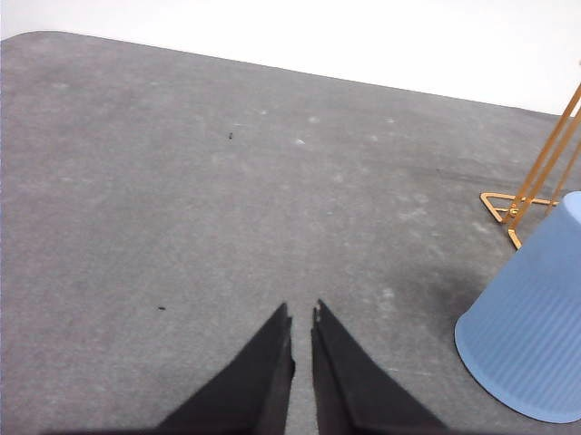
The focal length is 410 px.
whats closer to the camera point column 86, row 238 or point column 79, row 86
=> Point column 86, row 238.
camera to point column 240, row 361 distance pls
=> Around 0.091 meters.
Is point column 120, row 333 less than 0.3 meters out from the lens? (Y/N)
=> Y.
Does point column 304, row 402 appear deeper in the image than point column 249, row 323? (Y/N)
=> N.
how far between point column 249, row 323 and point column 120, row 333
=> Around 0.072 meters.
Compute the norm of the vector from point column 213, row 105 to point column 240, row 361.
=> Around 0.467 meters.
